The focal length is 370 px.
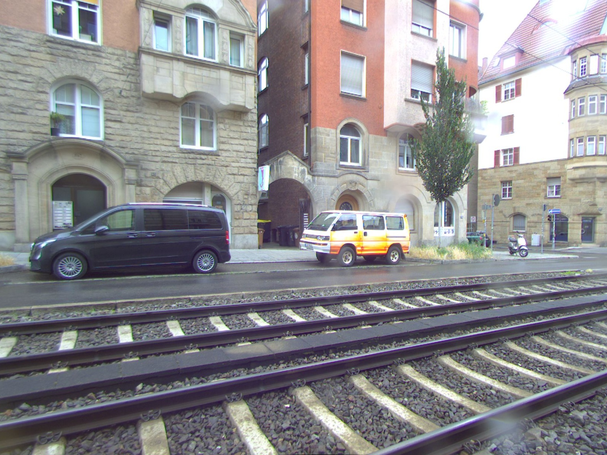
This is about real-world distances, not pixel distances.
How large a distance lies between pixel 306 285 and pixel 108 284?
5.21 meters

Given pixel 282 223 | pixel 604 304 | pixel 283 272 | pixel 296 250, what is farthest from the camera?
pixel 282 223

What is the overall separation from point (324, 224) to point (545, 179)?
101 ft

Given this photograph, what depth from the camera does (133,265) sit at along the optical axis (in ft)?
32.9

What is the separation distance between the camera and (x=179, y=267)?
11.6 m

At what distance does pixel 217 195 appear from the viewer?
788 inches

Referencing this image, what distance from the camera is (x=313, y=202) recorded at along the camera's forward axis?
1793 cm

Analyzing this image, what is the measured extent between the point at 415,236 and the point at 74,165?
16622 mm

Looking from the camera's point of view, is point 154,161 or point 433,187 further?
point 433,187

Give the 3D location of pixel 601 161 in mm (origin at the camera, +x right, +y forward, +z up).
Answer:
(25108, 30124, 5352)

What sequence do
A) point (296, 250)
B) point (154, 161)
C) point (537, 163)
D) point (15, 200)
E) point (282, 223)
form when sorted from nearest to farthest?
1. point (15, 200)
2. point (154, 161)
3. point (296, 250)
4. point (282, 223)
5. point (537, 163)

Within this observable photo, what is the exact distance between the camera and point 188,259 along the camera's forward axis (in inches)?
420

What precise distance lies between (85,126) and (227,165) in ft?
16.8

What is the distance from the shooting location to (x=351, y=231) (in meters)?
13.2

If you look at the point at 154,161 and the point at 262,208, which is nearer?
the point at 154,161

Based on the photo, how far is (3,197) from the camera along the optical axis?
1255 cm

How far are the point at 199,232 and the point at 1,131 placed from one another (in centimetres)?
754

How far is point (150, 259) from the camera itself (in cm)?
1025

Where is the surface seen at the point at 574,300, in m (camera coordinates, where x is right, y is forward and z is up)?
(5.51, 7.29, -1.43)

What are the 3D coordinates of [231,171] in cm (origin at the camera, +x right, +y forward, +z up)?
(-300, 1602, 225)

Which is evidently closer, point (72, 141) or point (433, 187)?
point (72, 141)

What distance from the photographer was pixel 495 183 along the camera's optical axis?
38.3 m

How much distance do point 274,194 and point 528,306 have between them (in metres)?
16.8
